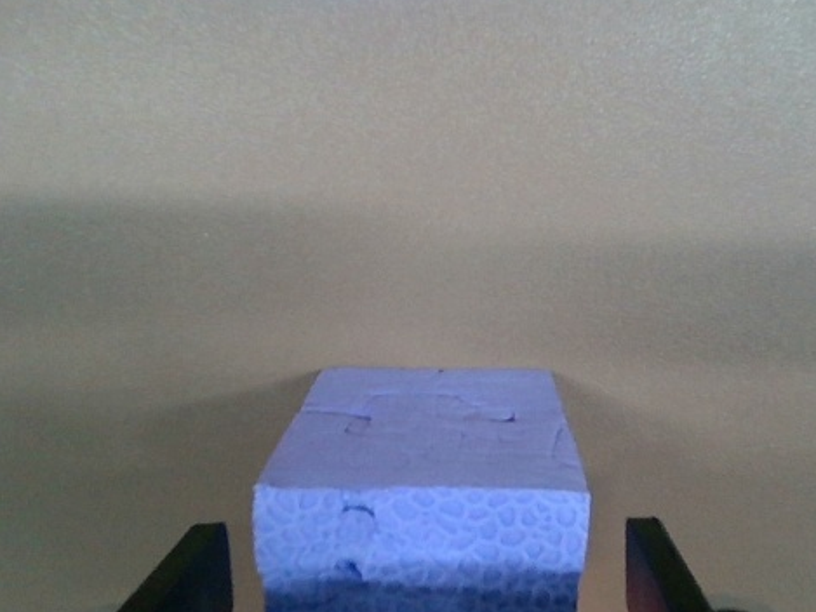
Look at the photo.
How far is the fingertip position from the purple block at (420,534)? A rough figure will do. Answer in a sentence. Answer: It's 4 centimeters.
